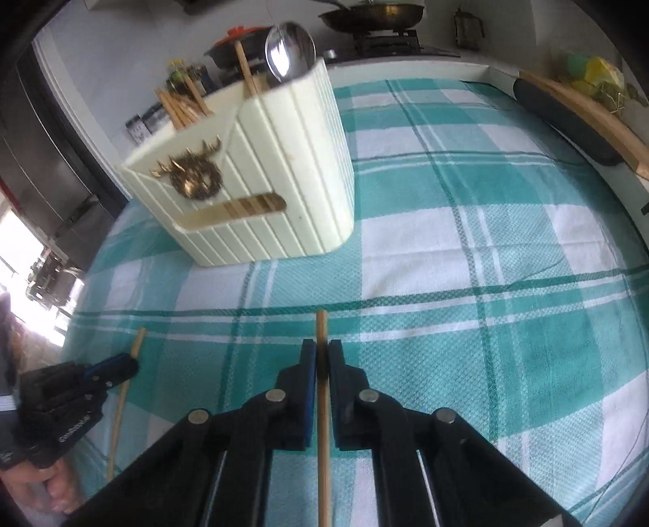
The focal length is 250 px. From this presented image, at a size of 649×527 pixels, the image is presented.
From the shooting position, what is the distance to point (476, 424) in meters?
0.10

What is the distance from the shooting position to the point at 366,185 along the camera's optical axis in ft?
0.73

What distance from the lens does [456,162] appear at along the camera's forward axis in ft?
0.70

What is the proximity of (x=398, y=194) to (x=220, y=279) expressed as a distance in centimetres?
17.5

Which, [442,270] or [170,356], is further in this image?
[170,356]

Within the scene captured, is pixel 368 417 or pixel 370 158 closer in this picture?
pixel 368 417

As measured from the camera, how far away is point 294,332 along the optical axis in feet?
0.54

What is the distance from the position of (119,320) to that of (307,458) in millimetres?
266

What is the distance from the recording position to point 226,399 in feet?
0.49

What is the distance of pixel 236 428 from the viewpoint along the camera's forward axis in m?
0.06

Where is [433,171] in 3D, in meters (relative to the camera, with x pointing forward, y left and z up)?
(0.212, -0.111, 0.108)

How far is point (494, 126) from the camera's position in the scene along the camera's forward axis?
0.24 metres

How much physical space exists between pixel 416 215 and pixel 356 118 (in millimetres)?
230

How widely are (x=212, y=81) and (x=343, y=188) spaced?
1123mm

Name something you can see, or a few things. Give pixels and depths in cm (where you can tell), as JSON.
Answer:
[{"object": "red-lidded pot", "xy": [239, 37]}, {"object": "holder", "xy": [259, 194], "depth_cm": 14.4}, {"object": "fridge", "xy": [44, 153]}, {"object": "metal spoon", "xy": [289, 51]}, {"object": "wooden board", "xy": [588, 117]}]

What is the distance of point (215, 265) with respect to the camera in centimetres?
22.0

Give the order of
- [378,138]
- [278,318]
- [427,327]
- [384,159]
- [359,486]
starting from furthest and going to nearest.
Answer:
1. [378,138]
2. [384,159]
3. [278,318]
4. [427,327]
5. [359,486]

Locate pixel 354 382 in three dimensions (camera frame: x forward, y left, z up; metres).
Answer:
(0.087, -0.013, -0.038)
